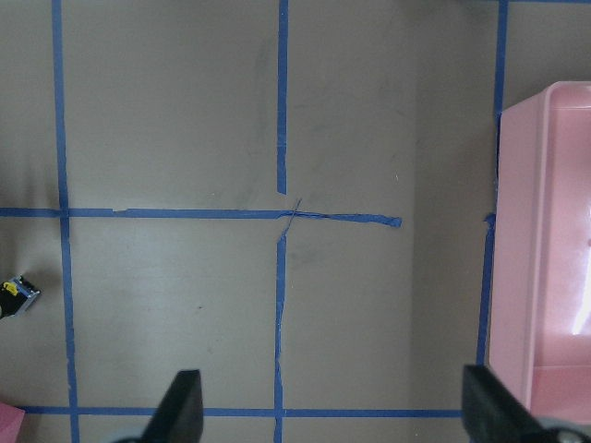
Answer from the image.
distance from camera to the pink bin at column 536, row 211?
~386 mm

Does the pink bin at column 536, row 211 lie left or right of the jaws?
right

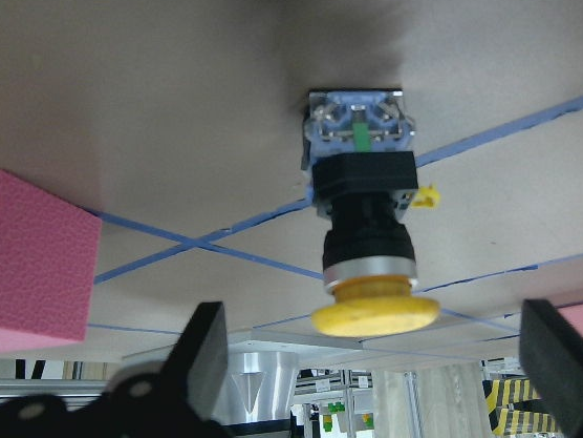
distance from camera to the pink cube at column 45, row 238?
~205 mm

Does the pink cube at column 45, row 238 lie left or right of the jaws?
left

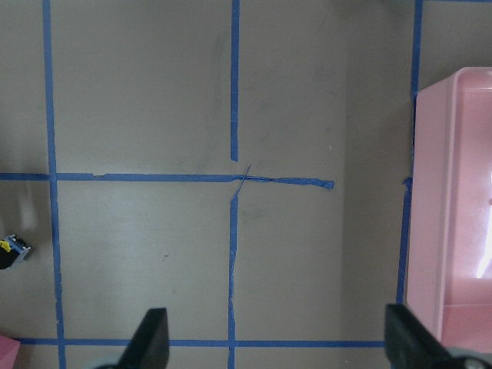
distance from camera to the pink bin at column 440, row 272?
~401 mm

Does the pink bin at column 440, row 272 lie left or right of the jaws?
right

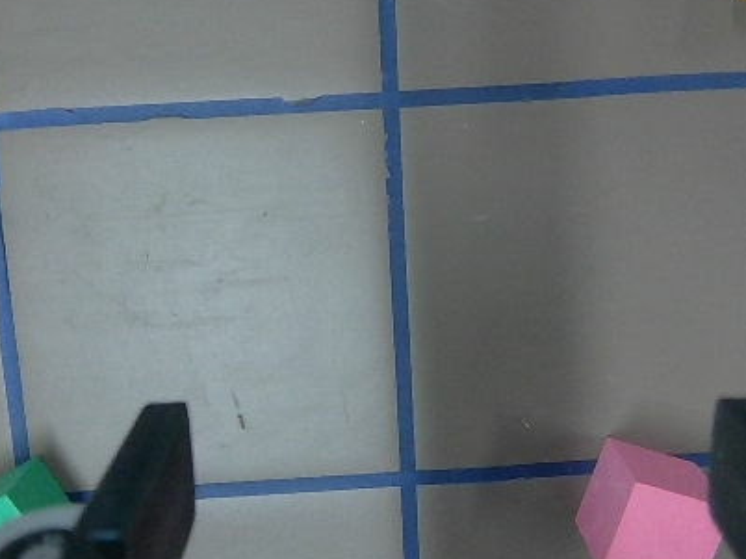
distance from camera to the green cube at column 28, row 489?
~512 mm

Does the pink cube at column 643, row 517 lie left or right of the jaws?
right

